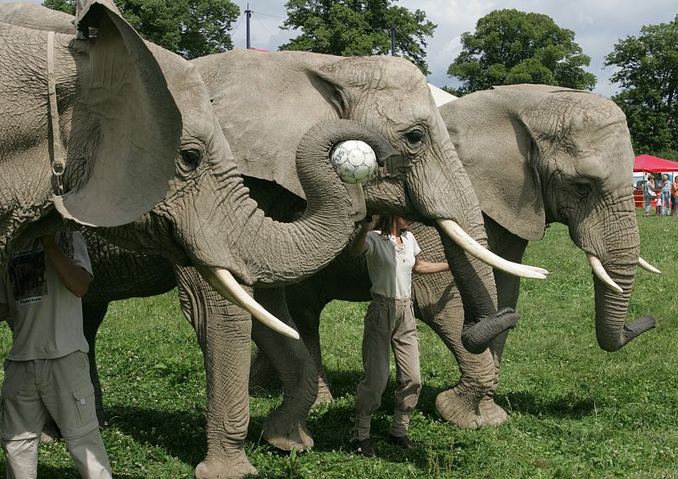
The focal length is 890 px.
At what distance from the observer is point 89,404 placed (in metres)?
3.86

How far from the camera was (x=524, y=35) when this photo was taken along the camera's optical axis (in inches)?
2060

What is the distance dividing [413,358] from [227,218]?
8.07ft

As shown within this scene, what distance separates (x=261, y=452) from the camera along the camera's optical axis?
18.2ft

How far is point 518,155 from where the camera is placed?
6613 millimetres

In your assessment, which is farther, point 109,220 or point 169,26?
point 169,26

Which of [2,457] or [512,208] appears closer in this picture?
[2,457]

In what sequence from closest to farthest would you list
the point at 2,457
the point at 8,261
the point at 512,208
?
the point at 8,261 < the point at 2,457 < the point at 512,208

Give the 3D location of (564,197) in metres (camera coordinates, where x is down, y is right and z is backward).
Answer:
(-0.30, 1.62, -6.45)

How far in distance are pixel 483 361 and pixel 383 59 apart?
226 centimetres

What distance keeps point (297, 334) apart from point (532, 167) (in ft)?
11.8

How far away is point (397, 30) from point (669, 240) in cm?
2625

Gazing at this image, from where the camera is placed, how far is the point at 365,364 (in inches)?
213

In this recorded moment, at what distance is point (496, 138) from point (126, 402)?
3359 millimetres

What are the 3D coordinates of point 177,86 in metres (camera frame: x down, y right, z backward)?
(-0.59, -0.62, -3.42)

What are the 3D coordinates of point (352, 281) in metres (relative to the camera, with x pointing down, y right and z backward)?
(0.31, 0.10, -6.48)

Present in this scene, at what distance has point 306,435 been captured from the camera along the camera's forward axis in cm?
560

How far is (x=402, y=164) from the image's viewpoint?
5.29 meters

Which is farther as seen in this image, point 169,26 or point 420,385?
point 169,26

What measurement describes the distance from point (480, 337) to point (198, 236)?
208 cm

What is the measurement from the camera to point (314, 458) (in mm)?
5418

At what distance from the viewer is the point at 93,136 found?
3.16m

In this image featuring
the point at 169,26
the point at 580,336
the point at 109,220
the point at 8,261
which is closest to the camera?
the point at 109,220
